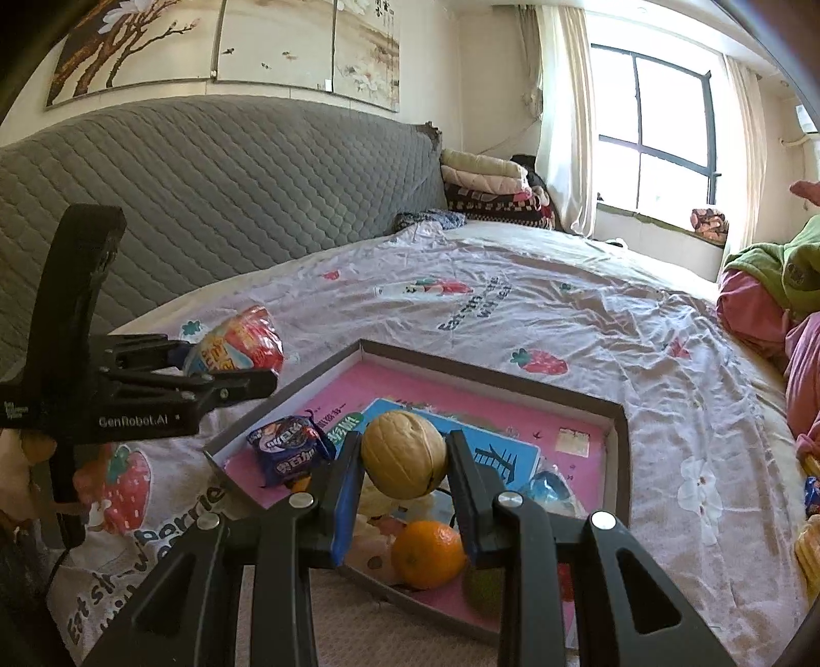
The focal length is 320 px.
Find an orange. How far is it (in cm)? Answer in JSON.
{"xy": [428, 553], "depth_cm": 14.0}
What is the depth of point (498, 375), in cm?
30.5
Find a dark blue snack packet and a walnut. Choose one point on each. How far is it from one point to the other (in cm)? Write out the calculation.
Dark blue snack packet: pixel (289, 449), depth ≈ 22.1 cm
Walnut: pixel (404, 453), depth ≈ 9.9 cm
Difference across the image ≈ 9.7 cm
Depth difference = 22.1 - 9.9 = 12.2 cm
Straight-line distance = √(difference across the image² + depth difference²) = √(9.7² + 12.2²) = 15.6 cm
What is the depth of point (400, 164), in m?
1.266
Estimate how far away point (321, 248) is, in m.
0.966
